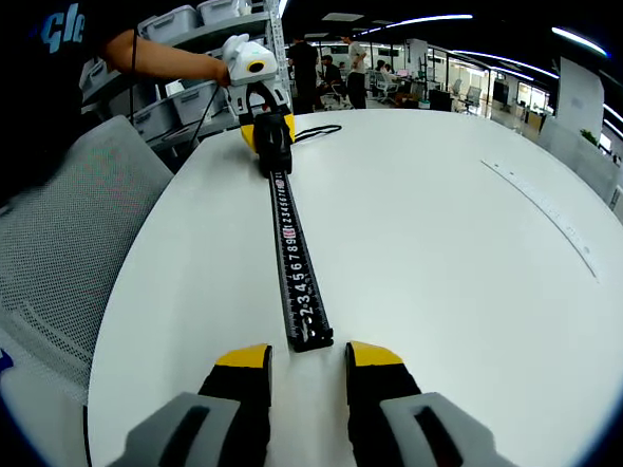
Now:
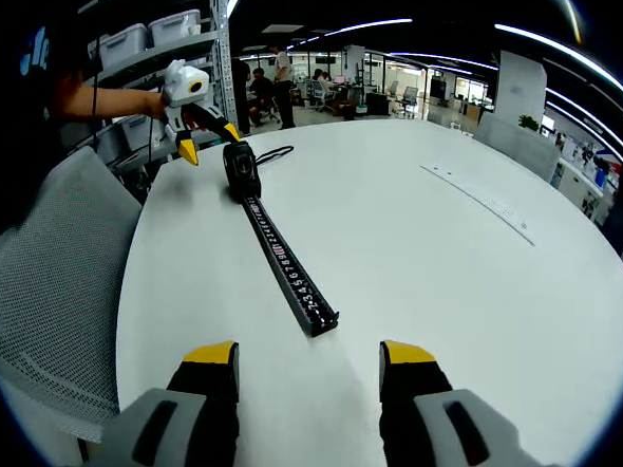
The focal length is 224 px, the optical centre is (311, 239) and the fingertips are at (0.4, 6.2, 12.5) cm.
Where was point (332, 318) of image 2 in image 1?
[324, 334]
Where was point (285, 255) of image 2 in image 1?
[295, 239]
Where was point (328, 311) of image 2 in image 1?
[323, 322]
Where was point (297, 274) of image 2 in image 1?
[301, 265]
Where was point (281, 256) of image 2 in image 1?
[290, 240]
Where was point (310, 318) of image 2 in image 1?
[297, 328]
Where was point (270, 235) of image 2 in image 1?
[286, 214]
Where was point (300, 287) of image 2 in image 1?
[299, 283]
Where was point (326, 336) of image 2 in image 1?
[315, 353]
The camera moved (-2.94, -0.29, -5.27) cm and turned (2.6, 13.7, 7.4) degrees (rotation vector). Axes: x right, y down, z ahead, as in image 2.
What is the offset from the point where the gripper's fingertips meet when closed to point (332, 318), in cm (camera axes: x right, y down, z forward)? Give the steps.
In image 1: (324, 334)
Lens distortion: small
Corrected for the turn = (324, 334) rotated by (-2.6, -13.7, -7.4) degrees = (283, 348)
Parallax in x = 283 − 332 = -49 px
Pixels from centre = 283 − 311 = -28 px
Depth = (focal length × move right − pixels from centre × move ahead) ÷ parallax = (224 × (-2.94) − (-28) × (-5.27)) ÷ (-49) = (-658.56 − 147.56) ÷ (-49) = -806.12 ÷ (-49) = 16.5 cm
Right of the camera ≈ 1.6 cm
Down from the camera ≈ 6.1 cm
Offset = (right, down, depth) − fingertips = (1.6, 6.1, 16.5) − (0.4, 6.2, 12.5) = (1.2, -0.1, 4.0) cm
Is that point where the fingertips would close? no
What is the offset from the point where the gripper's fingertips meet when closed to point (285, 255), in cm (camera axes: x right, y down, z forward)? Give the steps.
In image 1: (295, 239)
Lens distortion: small
Corrected for the turn = (295, 239) rotated by (-2.6, -13.7, -7.4) degrees = (240, 255)
Parallax in x = 240 − 285 = -45 px
Pixels from centre = 240 − 311 = -71 px
Depth = (focal length × move right − pixels from centre × move ahead) ÷ parallax = (224 × (-2.94) − (-71) × (-5.27)) ÷ (-45) = (-658.56 − 374.17) ÷ (-45) = -1032.73 ÷ (-45) = 22.9 cm
Right of the camera = (x − centre x) × depth ÷ focal length = (285 − 311) × 22.9 ÷ 224 = -2.7 cm
Down from the camera = (y − centre y) × depth ÷ focal length = (255 − 239) × 22.9 ÷ 224 = 1.6 cm
Offset = (right, down, depth) − fingertips = (-2.7, 1.6, 22.9) − (0.4, 6.2, 12.5) = (-3.1, -4.6, 10.4) cm
Is that point where the fingertips would close? no
